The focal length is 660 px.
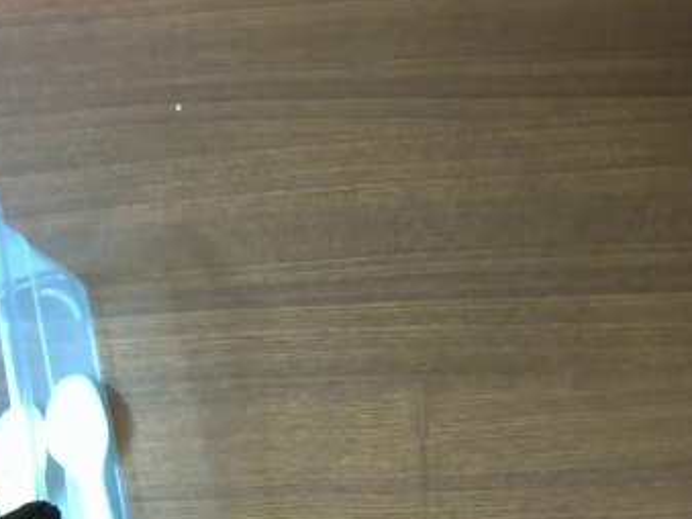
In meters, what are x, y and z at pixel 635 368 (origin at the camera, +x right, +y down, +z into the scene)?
(0.152, 0.057, 0.335)

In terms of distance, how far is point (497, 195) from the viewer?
1.227ft

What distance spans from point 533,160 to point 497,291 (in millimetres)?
82

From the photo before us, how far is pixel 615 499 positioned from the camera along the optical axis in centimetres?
31.6

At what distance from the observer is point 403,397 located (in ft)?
1.128

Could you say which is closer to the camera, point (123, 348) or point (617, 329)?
point (617, 329)

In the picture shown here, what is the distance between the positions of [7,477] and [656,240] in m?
0.366

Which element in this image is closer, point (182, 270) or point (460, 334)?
point (460, 334)

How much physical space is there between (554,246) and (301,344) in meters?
0.149

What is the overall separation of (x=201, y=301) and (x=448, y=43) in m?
0.214

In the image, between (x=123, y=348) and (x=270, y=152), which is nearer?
(x=123, y=348)

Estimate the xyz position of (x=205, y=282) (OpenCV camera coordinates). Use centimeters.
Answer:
(-7.8, 1.4, 37.6)

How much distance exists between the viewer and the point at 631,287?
0.349 metres

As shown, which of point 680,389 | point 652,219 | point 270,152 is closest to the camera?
point 680,389

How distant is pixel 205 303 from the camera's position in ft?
1.220

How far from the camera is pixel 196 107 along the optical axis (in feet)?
1.353

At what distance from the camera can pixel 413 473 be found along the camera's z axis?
1.087 feet

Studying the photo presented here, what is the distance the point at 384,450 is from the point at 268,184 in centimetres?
16.5

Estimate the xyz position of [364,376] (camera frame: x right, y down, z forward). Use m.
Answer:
(0.010, 0.062, 0.349)

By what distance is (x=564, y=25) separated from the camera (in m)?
0.404

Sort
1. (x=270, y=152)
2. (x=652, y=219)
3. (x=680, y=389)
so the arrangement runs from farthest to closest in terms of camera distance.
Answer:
(x=270, y=152) → (x=652, y=219) → (x=680, y=389)

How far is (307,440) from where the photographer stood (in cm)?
34.2

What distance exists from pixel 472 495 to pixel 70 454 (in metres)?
0.206
